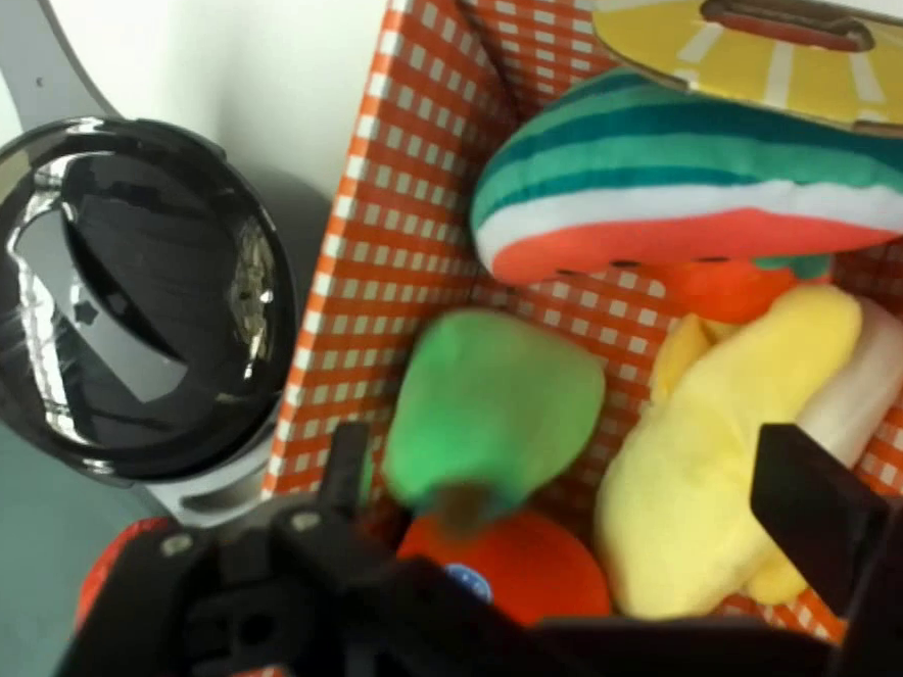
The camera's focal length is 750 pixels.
To reach the green pear plush toy, does the yellow banana plush need to go left or right, judging by the image? left
Does the green pear plush toy have a width larger than 0.12 m? no
To bring the yellow banana plush over to the green pear plush toy, does the robot need to move it down or up in the image? up
